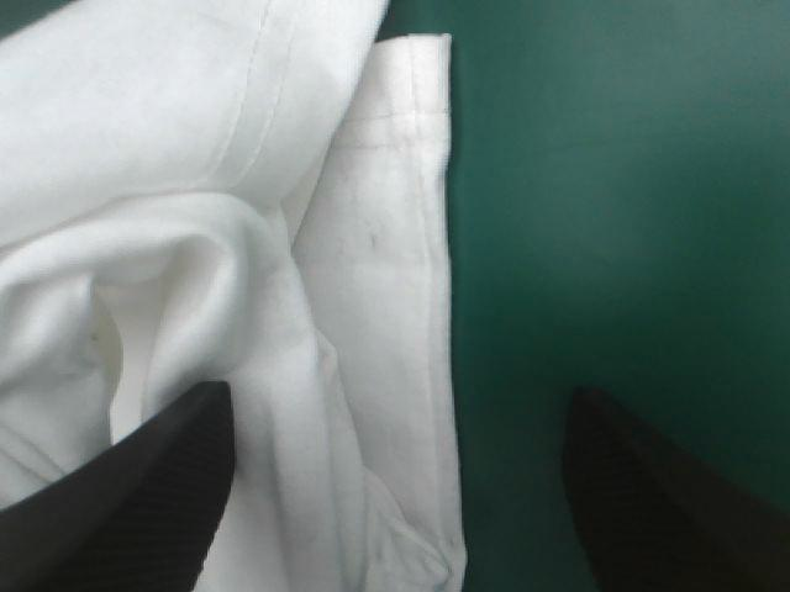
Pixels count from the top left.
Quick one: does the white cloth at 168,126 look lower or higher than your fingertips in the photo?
Higher
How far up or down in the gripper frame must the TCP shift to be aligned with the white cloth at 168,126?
Up by 0.058m
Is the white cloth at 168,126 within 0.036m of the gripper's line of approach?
No
